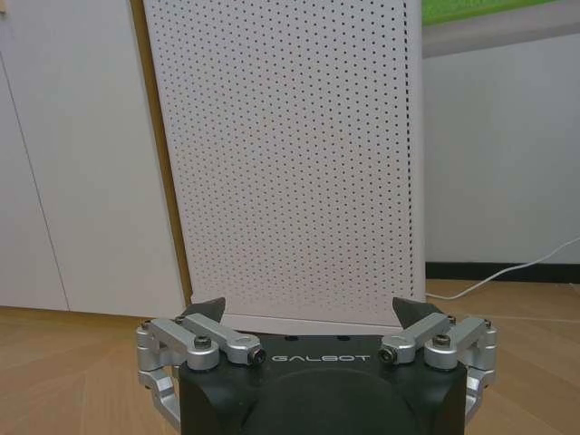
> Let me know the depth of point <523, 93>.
About 0.956 m
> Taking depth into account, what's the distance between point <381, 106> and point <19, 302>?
About 1.182 m
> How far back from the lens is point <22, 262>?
About 1.033 m
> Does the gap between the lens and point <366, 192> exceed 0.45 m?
Yep
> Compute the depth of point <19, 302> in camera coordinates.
About 1.083 m
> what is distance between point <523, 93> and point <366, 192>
About 0.632 m
